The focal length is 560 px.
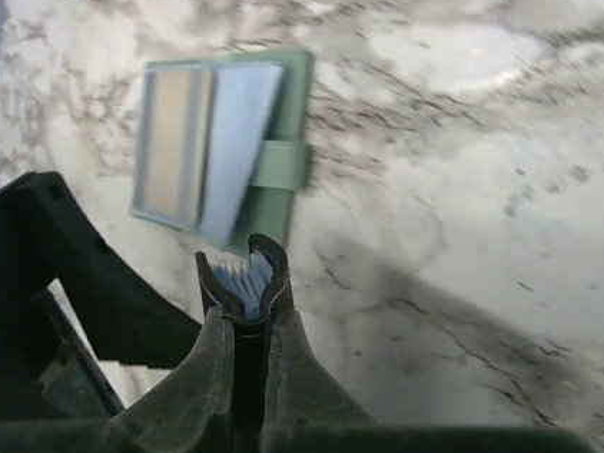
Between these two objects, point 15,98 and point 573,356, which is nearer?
point 573,356

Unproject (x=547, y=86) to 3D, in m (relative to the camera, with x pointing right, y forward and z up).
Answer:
(0.078, 0.182, 0.044)

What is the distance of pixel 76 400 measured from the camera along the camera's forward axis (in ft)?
1.611

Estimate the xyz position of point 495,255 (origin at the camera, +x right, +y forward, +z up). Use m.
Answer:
(0.066, 0.194, -0.010)

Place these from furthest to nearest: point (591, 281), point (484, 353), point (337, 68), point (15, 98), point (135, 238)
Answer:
point (15, 98)
point (135, 238)
point (337, 68)
point (484, 353)
point (591, 281)

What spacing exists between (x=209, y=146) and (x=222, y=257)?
2.43 inches

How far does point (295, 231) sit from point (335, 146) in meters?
0.046

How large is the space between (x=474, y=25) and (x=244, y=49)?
5.52 inches

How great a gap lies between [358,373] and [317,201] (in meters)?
0.079

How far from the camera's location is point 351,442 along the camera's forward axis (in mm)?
32

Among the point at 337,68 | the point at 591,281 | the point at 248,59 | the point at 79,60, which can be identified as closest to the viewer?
the point at 591,281

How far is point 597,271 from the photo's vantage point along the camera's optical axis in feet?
0.554

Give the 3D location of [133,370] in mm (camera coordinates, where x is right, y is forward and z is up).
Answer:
(-123, 401, -105)

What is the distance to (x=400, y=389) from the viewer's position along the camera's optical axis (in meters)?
0.223

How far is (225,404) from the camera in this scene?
0.086 m

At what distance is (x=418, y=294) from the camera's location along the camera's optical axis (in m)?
0.217

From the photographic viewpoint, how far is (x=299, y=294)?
0.881 feet

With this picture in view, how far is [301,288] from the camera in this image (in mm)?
268

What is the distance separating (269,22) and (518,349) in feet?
0.649

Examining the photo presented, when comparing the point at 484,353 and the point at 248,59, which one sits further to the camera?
the point at 248,59

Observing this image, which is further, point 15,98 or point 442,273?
point 15,98

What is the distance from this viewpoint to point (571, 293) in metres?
0.174
